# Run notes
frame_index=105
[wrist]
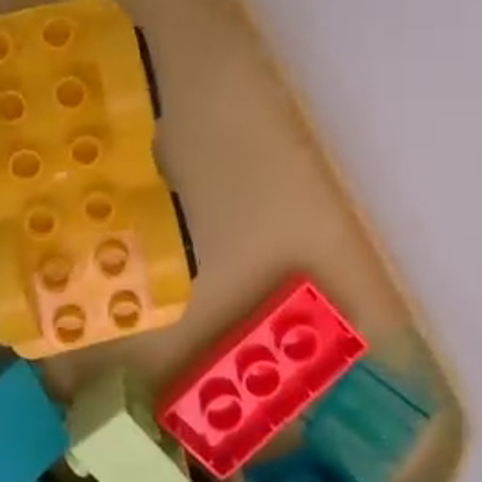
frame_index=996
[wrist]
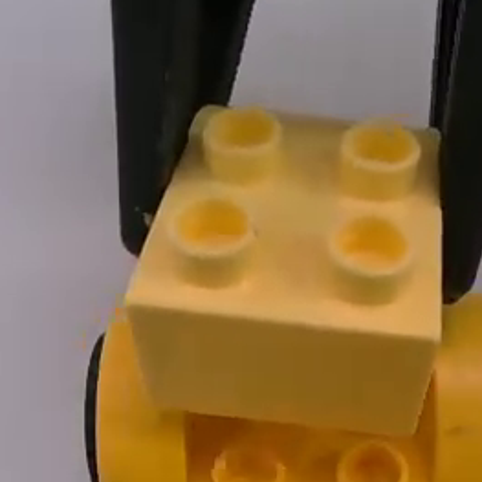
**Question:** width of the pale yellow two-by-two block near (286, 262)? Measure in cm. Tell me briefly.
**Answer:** 3.3 centimeters wide.

